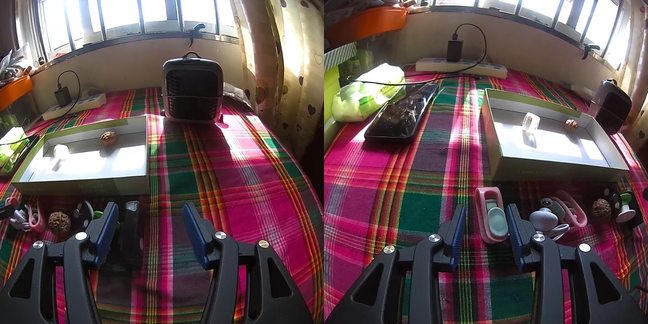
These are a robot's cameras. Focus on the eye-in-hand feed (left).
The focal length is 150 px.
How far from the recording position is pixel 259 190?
180 millimetres

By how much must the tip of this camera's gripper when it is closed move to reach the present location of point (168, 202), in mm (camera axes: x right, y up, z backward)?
(17, -7, -52)

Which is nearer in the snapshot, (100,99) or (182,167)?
(182,167)

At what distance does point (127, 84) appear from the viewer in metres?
0.524

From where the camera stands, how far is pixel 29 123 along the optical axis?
45.7cm

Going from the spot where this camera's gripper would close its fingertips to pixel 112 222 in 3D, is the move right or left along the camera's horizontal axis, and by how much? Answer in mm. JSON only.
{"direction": "left", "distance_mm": 24}

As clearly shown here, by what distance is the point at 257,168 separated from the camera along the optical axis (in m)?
0.210

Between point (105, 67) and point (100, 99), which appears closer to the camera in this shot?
point (100, 99)

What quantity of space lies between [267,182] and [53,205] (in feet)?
1.044

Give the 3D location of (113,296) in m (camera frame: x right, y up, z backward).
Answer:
(-0.044, -0.129, -0.099)

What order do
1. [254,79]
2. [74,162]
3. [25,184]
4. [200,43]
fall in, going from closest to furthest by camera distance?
[25,184] < [74,162] < [254,79] < [200,43]

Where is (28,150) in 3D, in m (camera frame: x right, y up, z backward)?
(-0.345, 0.034, -0.288)

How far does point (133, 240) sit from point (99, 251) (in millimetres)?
61

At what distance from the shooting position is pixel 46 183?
0.167m

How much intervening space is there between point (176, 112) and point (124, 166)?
0.146 m

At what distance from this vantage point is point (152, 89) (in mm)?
514

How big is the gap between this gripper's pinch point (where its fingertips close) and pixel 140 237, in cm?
3.3

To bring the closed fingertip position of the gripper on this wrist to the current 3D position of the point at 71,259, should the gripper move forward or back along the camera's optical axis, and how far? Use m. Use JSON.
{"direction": "back", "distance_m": 0.076}

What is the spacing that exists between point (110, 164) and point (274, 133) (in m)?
0.357

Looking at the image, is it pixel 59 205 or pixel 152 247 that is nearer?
pixel 152 247

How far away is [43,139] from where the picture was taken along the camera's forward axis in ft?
0.868

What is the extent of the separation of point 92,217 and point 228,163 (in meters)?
0.202

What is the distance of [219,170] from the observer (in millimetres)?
213

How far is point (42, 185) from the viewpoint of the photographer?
0.170 meters

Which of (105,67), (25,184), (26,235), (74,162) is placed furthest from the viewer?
(105,67)

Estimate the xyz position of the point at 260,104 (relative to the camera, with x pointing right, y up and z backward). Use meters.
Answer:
(0.275, 0.161, -0.341)

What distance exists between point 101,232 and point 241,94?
1.514 feet
